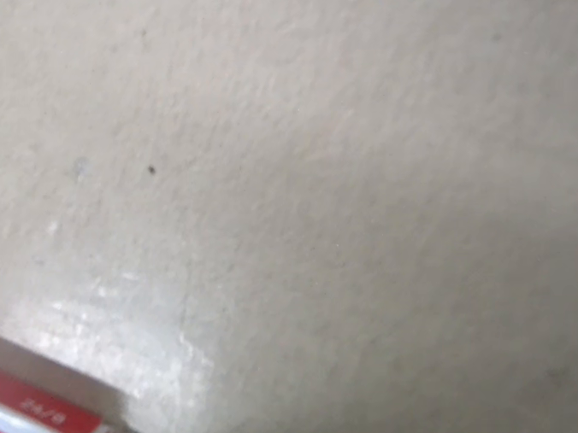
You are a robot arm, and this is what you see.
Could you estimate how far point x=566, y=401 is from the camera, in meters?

0.087 meters

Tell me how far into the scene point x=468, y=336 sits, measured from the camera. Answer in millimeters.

88 millimeters

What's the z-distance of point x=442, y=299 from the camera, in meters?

0.088 meters

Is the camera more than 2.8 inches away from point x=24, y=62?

yes

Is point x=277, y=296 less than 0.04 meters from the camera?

no

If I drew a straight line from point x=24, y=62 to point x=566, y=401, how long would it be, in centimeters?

9.3 centimeters

